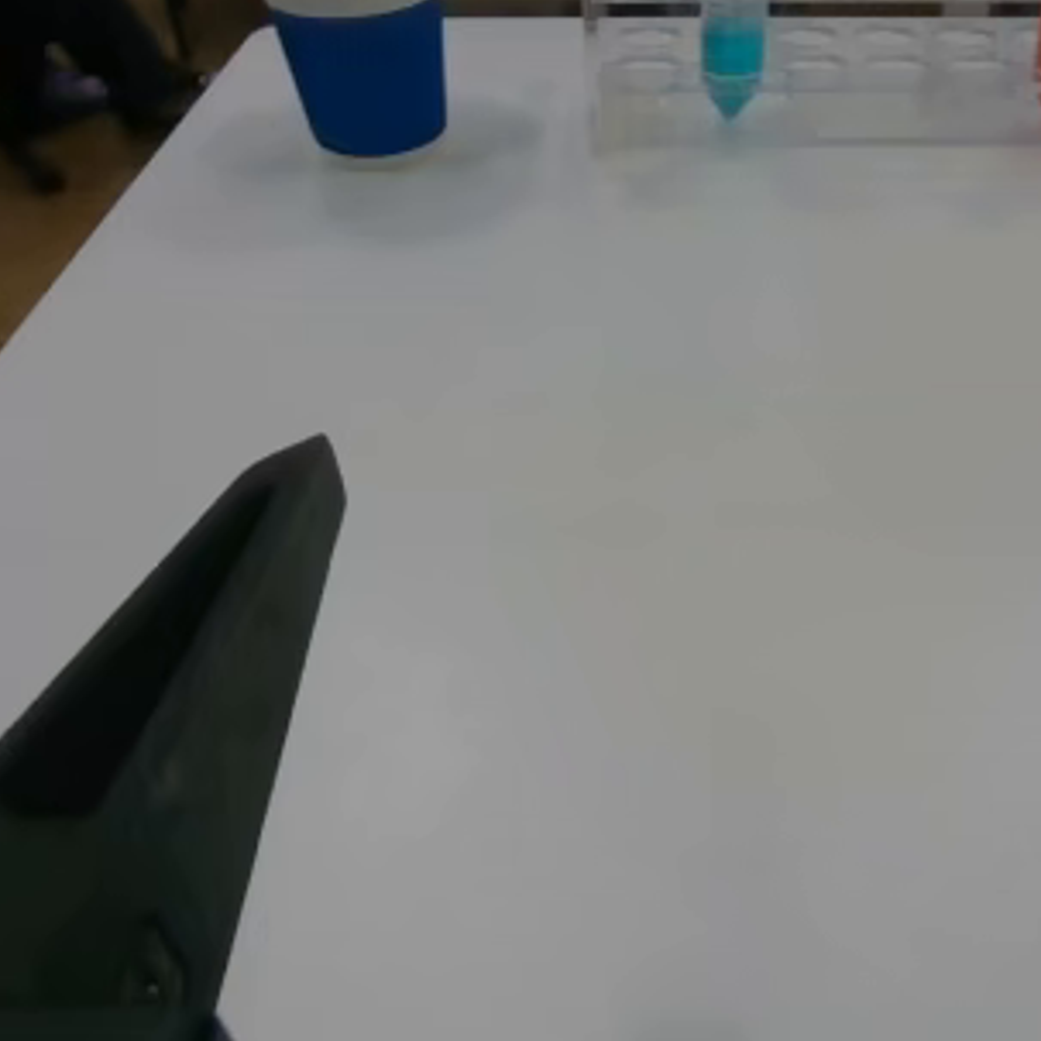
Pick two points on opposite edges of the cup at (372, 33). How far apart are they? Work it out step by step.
Real size ~ 6.4 cm
Endpoints: (278, 35), (440, 32)
Size in pixels = sqrt((440 - 278)**2 + (35 - 32)**2) = 162 px
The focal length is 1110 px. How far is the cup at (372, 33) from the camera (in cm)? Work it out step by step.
Distance = focal length * real size / size in pixels = 1110 * 6.4 / 162 = 43.9 cm
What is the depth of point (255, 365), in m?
0.379
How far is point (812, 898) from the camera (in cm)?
24.0
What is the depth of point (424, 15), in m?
0.449
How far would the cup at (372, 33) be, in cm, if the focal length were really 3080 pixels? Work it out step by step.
Distance = focal length * real size / size in pixels = 3080 * 6.4 / 162 = 121.7 cm
